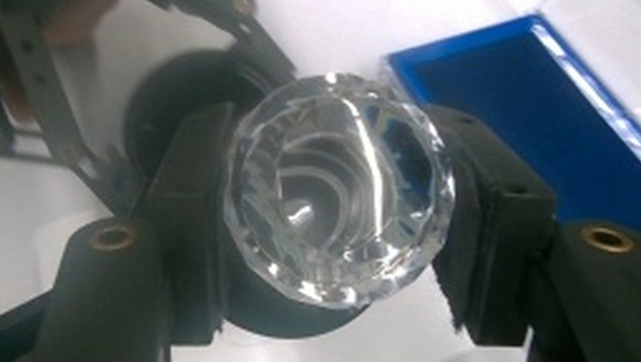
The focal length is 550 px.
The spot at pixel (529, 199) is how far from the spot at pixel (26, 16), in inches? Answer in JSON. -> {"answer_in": 6}
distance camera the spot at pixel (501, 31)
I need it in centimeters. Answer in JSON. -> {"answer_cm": 26}
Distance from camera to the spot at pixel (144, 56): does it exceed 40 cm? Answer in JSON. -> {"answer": false}
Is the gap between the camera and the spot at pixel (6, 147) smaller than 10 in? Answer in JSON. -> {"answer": true}
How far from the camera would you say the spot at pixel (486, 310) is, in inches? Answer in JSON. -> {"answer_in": 3}
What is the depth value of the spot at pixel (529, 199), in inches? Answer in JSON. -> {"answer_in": 3}
